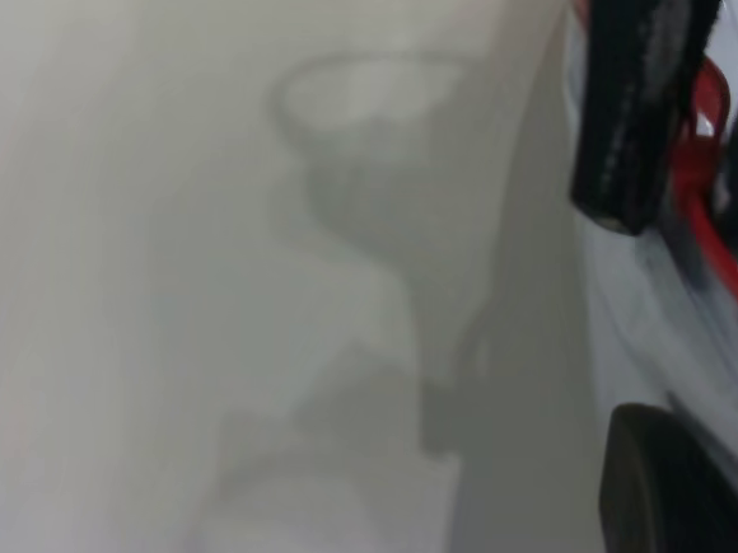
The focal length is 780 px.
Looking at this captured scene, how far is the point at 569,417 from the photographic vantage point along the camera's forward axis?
0.23 m

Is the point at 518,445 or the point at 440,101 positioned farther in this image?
the point at 440,101

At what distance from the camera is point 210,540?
0.22 m

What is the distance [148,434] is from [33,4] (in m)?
0.19

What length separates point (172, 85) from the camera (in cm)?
29.7

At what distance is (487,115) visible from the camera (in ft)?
0.96

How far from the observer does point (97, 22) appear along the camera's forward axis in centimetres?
31.5

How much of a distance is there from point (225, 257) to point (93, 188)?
0.180 ft

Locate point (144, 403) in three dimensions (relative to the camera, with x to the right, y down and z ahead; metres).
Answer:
(-0.068, 0.038, 0.236)

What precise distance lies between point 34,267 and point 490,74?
17.8cm

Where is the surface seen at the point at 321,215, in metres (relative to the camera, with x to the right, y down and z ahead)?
(-0.017, -0.021, 0.270)

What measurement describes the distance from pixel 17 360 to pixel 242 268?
7.4 cm

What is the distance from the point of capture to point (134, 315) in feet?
0.82

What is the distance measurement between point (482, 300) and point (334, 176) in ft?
0.23

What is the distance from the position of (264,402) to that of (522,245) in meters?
0.10

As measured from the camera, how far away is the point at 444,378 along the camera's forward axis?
23.8 centimetres

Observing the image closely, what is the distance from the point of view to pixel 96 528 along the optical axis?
0.712ft

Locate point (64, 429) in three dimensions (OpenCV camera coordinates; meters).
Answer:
(-0.089, 0.045, 0.232)

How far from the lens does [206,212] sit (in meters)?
0.27

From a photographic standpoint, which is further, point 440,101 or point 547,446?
point 440,101
